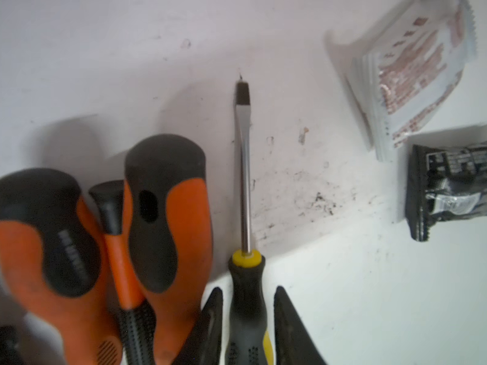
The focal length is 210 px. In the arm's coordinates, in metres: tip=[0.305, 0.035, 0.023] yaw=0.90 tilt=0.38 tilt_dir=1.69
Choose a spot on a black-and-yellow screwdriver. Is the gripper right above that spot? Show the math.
Black-and-yellow screwdriver: pixel (246, 177)
Going straight down, the gripper lands at: (246, 297)
Error right in the image ≈ 0.002 m
Error up in the image ≈ 0.051 m
Image right, in the arm's axes = (cos(yaw), sin(yaw)) = (cos(0.90), sin(0.90)) = (0.622, 0.783)
Image up, in the arm's axes = (-sin(yaw), cos(yaw)) = (-0.783, 0.622)
Move = error right × image right + error up × image up = 0.002 × (0.622, 0.783) + 0.051 × (-0.783, 0.622) = (-0.039, 0.033) m
Goal = tip + move = (0.305, 0.035) + (-0.039, 0.033) = (0.266, 0.068) m
Length of the move = √((-0.039)² + 0.033²) = 0.051 m
Lined up (within 0.02 m)? 0.051 ≥ 0.02, so no
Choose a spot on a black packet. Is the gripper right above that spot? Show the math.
Black packet: pixel (462, 186)
Going straight down, the gripper lands at: (246, 297)
Error right in the image ≈ 0.124 m
Error up in the image ≈ 0.043 m
Image right, in the arm's axes = (cos(yaw), sin(yaw)) = (cos(0.90), sin(0.90)) = (0.622, 0.783)
Image up, in the arm's axes = (-sin(yaw), cos(yaw)) = (-0.783, 0.622)
Move = error right × image right + error up × image up = 0.124 × (0.622, 0.783) + 0.043 × (-0.783, 0.622) = (0.043, 0.124) m
Goal = tip + move = (0.305, 0.035) + (0.043, 0.124) = (0.348, 0.159) m
Length of the move = √(0.043² + 0.124²) = 0.131 m
Lined up (within 0.02 m)? 0.131 ≥ 0.02, so no
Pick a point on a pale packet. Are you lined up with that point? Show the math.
Pale packet: pixel (411, 88)
Going straight down, the gripper lands at: (246, 297)
Error right in the image ≈ 0.073 m
Error up in the image ≈ 0.088 m
Image right, in the arm's axes = (cos(yaw), sin(yaw)) = (cos(0.90), sin(0.90)) = (0.622, 0.783)
Image up, in the arm's axes = (-sin(yaw), cos(yaw)) = (-0.783, 0.622)
Move = error right × image right + error up × image up = 0.073 × (0.622, 0.783) + 0.088 × (-0.783, 0.622) = (-0.023, 0.112) m
Goal = tip + move = (0.305, 0.035) + (-0.023, 0.112) = (0.282, 0.147) m
Length of the move = √((-0.023)² + 0.112²) = 0.114 m
Lined up (within 0.02 m)? 0.114 ≥ 0.02, so no
